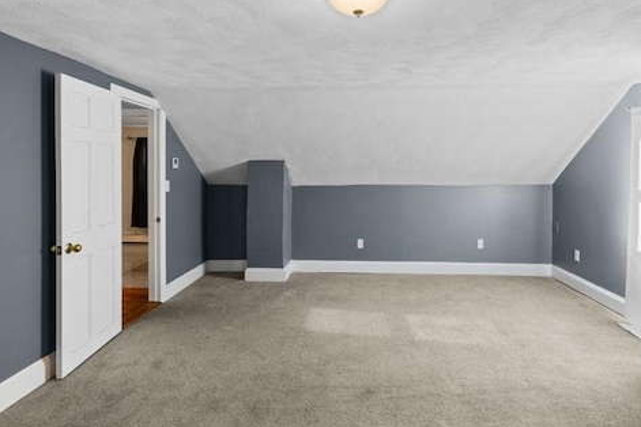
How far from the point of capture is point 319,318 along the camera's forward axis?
406cm

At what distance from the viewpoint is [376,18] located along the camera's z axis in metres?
2.25

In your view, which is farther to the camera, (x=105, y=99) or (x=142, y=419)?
(x=105, y=99)

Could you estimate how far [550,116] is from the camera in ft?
14.1

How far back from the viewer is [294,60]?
10.2 feet

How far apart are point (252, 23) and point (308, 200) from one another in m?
3.56

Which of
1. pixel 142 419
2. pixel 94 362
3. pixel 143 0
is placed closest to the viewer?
pixel 143 0

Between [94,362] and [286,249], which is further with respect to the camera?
[286,249]

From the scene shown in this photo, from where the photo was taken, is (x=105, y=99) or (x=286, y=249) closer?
(x=105, y=99)

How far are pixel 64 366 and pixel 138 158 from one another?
6115 mm

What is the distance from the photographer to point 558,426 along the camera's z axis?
231cm

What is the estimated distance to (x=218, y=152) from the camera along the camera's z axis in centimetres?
524

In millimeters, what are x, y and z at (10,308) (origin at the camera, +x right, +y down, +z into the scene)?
(-1812, 547, 2724)

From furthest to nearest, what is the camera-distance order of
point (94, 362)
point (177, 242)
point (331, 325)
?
point (177, 242) > point (331, 325) > point (94, 362)

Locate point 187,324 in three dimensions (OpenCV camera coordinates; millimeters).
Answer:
(-1161, 965, 3990)

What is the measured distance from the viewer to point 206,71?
349 cm

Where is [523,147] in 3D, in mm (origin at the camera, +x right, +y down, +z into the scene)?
(2308, -753, 4802)

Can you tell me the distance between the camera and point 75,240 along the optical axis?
3.07 metres

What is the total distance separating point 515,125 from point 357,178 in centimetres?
199

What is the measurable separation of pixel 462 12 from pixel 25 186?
276 cm

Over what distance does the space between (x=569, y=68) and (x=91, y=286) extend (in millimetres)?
3931

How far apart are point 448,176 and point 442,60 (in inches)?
99.5

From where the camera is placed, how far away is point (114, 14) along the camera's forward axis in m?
2.27
